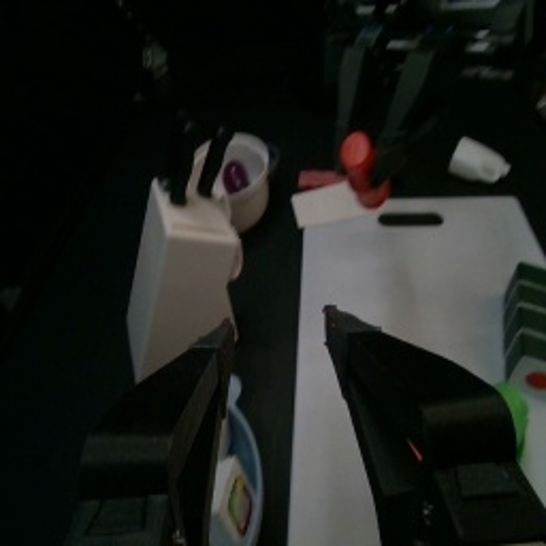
Q: How far off is the white knife block seen at (180, 267) from whoever took this picture?
A: 44.1 cm
B: 27.5 cm
A: B
Q: How far off is the spot at pixel (122, 451) from whoever took this picture?
A: 10.2 cm
B: 7.0 cm
C: 4.8 cm
D: 3.3 cm
A: B
Q: How far off is the spot at pixel (250, 359) from whoever took this picture?
A: 8.0 cm
B: 16.5 cm
C: 33.9 cm
D: 69.6 cm
A: C
Q: How far off is the spot at pixel (158, 227) from whoever took this picture?
A: 46.3 cm
B: 27.3 cm
A: B
Q: How far off is the spot at pixel (331, 199) from whoever took this picture?
A: 23.5 cm
B: 44.2 cm
C: 6.6 cm
D: 12.5 cm
A: B
